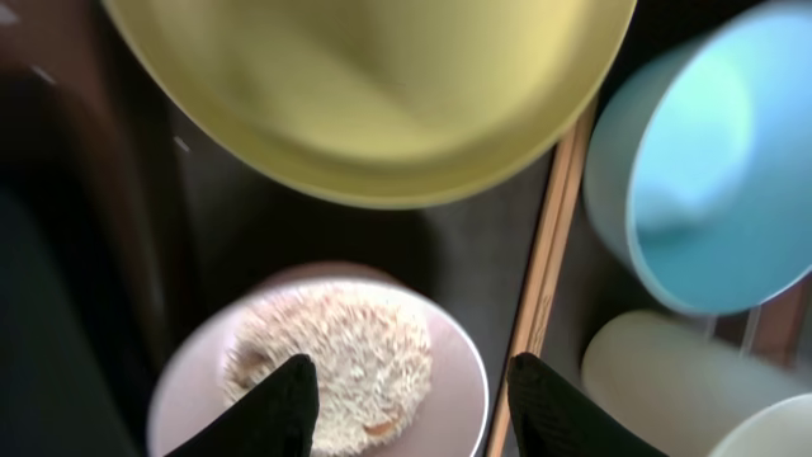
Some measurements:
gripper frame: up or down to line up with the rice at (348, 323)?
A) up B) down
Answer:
B)
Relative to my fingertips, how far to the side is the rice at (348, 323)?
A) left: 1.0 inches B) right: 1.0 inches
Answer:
A)
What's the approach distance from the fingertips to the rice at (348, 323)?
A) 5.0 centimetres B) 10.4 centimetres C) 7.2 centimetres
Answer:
C)
